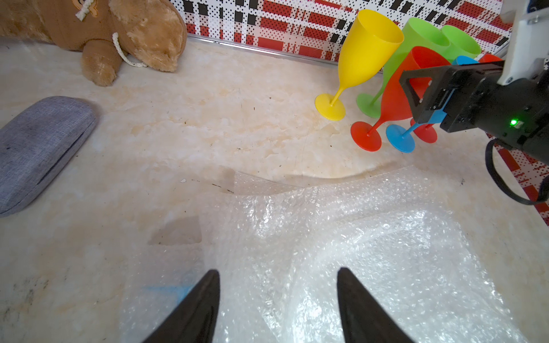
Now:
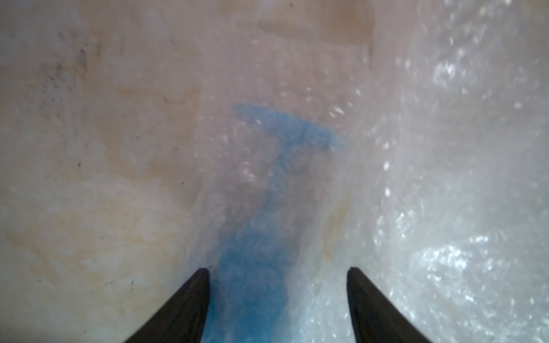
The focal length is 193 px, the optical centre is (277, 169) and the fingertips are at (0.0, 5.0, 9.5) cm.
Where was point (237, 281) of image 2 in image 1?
out of view
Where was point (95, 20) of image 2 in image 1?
[47, 265]
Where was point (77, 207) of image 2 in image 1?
out of view
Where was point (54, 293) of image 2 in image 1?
out of view
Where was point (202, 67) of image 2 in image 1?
[128, 267]
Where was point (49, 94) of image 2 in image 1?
out of view
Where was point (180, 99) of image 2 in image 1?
[110, 295]
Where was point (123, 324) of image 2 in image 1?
out of view
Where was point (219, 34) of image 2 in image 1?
[139, 243]
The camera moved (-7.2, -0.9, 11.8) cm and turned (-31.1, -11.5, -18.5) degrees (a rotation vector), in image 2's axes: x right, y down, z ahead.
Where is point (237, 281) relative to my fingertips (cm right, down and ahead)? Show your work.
In image 1: out of view, so can't triangulate
Estimated depth ≈ 15.4 cm
Right of the camera ≈ -3.2 cm
Down from the camera ≈ 8.4 cm
From the fingertips = (right, down, depth) - fingertips = (-3.2, 8.4, 15.4) - (0.0, 5.0, 9.5) = (-3.2, 3.4, 5.9) cm
Would closing now pinch that exact spot? no
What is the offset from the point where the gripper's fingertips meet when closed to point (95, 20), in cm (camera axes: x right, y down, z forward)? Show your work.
In image 1: (47, 265)
Lens distortion: small, but non-square pixels can throw off triangulation
Estimated depth ≈ 13.8 cm
Right of the camera ≈ -13.1 cm
Down from the camera ≈ -10.0 cm
From the fingertips = (right, down, depth) - fingertips = (-13.1, -10.0, 13.8) - (0.0, 5.0, 9.5) = (-13.1, -15.0, 4.3) cm
Would closing now pinch that exact spot? no
